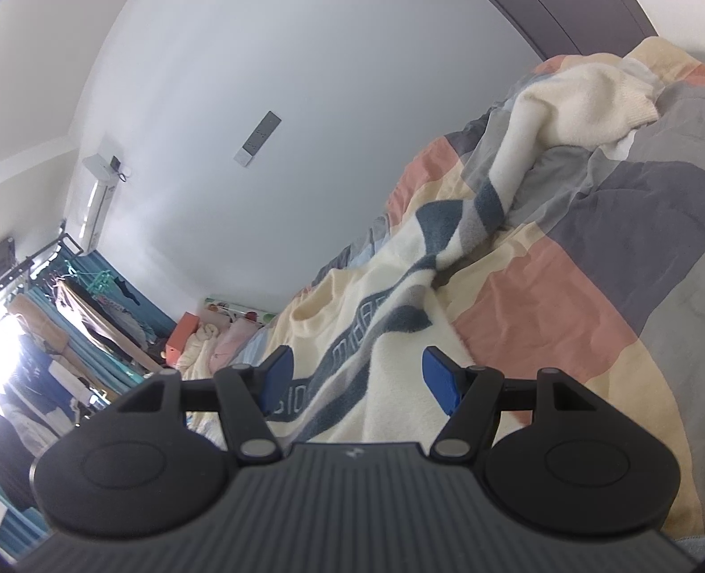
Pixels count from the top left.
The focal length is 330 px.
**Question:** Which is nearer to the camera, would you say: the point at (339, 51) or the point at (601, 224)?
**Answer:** The point at (601, 224).

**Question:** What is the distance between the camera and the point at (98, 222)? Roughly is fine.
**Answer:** 193 centimetres.

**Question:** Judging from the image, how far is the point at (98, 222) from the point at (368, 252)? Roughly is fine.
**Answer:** They're about 231 centimetres apart.

